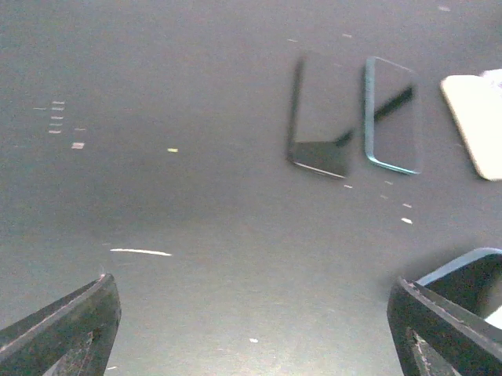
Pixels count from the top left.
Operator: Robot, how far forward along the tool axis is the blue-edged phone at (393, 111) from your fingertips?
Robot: About 30.4 centimeters
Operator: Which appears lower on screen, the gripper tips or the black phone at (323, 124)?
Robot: The gripper tips
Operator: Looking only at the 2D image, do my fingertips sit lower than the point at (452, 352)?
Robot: No
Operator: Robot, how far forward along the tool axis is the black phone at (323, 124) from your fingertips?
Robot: About 25.7 centimeters
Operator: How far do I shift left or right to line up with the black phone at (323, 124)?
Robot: Right: 7.3 centimeters
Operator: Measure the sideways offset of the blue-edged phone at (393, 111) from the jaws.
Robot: Right: 16.6 centimeters
